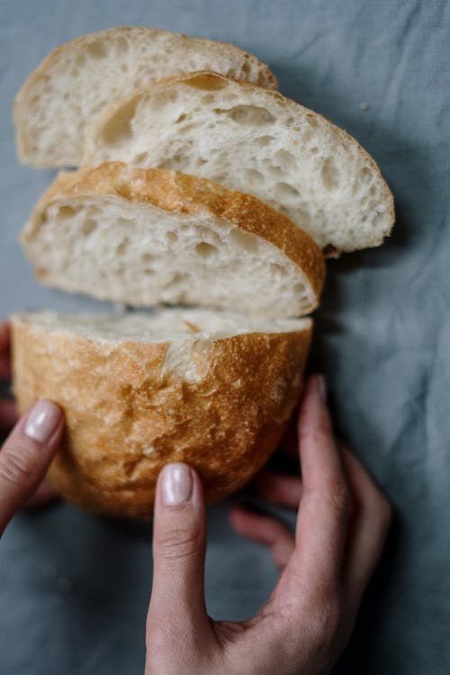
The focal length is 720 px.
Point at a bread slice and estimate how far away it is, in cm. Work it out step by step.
Location: (251, 153)
Endpoints: (111, 104), (391, 204)
Apparent size = √((391 - 111)² + (204 - 104)²) = 297 px
Real size ≈ 12.3 cm
Depth = focal length × real size / apparent size = 720 × 12.3 / 297 = 29.8 cm
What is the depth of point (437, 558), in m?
0.338
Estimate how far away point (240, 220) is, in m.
0.288
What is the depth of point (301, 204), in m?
0.309
